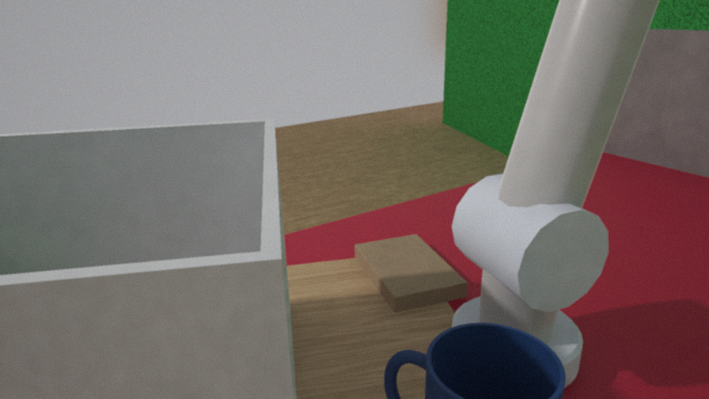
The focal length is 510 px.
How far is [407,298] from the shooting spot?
1.861 ft

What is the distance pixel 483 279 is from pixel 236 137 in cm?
27.1

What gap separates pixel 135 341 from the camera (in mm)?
232

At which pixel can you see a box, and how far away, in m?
(409, 272), 0.611 m

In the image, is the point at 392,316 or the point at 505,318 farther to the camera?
the point at 392,316

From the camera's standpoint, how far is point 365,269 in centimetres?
65.4

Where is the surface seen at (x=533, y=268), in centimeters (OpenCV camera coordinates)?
(14.1, 5.4, 39.8)

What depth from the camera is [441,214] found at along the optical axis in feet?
2.713

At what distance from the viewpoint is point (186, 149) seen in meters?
0.492

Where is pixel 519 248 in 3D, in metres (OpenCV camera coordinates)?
(0.128, 0.038, 0.393)

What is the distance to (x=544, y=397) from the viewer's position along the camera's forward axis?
1.176 ft

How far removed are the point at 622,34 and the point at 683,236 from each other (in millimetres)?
487

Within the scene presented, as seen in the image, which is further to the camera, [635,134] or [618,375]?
[635,134]

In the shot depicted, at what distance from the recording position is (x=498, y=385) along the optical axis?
1.285 ft

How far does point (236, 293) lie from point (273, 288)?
17 mm

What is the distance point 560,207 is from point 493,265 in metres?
0.073

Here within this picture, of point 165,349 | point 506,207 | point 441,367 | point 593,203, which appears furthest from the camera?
point 593,203

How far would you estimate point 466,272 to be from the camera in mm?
649
